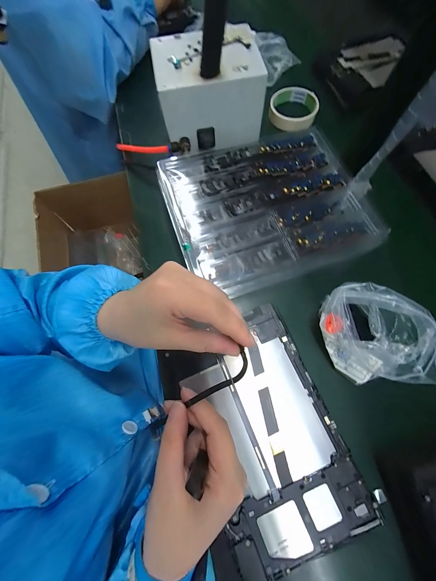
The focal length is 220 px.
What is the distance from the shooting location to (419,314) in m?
0.234

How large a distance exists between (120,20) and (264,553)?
850 mm

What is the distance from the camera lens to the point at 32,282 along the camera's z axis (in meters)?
0.269

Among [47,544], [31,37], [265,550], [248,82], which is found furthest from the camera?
[31,37]

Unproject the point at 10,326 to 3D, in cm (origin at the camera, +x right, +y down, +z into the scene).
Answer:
(-21.2, 3.7, 22.3)

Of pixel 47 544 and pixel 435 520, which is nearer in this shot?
pixel 47 544

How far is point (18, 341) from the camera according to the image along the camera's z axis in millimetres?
230

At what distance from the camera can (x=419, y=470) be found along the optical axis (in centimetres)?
20.6

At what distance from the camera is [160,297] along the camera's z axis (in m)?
0.144

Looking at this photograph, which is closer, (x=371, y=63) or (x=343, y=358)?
(x=343, y=358)

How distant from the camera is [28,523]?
154 millimetres

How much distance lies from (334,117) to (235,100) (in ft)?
0.733

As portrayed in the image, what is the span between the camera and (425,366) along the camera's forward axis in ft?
0.755

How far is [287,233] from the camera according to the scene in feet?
0.982

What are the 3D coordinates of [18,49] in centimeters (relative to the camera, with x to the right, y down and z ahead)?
(-40.8, -49.3, 44.7)

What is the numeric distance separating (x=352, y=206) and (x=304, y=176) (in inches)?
3.30

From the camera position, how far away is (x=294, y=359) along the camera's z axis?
10.31 inches

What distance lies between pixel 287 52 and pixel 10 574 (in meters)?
0.748

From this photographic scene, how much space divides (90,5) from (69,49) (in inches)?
3.18

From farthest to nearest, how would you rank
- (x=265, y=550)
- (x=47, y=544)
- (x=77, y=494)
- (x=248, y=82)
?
1. (x=248, y=82)
2. (x=265, y=550)
3. (x=77, y=494)
4. (x=47, y=544)

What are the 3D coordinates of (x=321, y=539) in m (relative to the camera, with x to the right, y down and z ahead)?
(0.100, 0.241, 0.212)

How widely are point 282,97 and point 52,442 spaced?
62.6 centimetres

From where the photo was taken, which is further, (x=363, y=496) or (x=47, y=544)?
(x=363, y=496)
